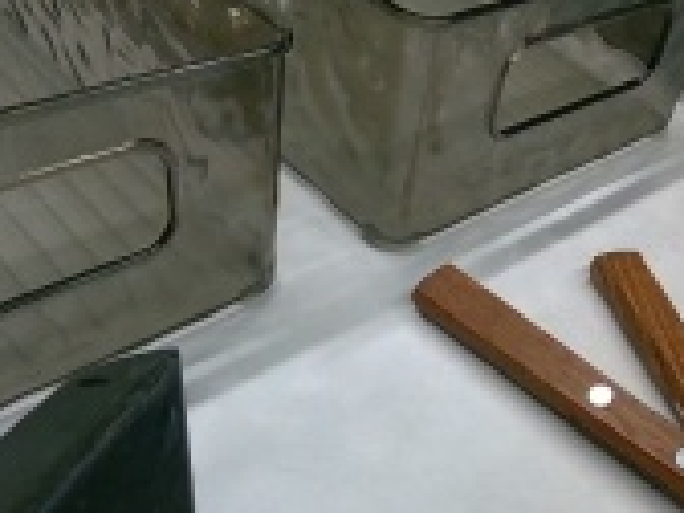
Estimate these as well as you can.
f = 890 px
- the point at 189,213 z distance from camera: 21.8 cm
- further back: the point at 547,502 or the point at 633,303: The point at 633,303
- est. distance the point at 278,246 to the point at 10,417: 9.1 cm
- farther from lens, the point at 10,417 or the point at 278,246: The point at 278,246
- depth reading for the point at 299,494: 20.3 cm
